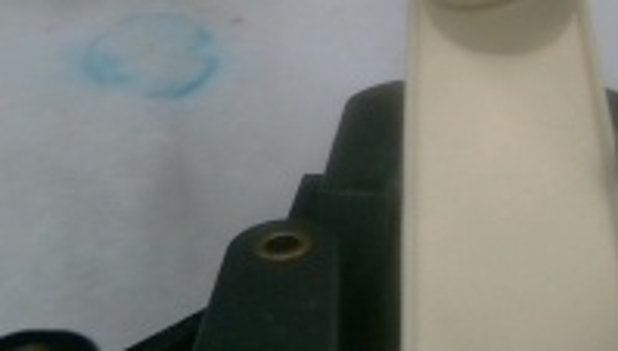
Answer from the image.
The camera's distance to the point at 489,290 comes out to 0.08 m.
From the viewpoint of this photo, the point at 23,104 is 0.26 m away.
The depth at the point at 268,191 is 0.24 m.
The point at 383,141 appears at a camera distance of 0.09 m.
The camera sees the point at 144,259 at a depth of 0.22 m.
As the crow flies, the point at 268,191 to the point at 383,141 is 0.15 m.
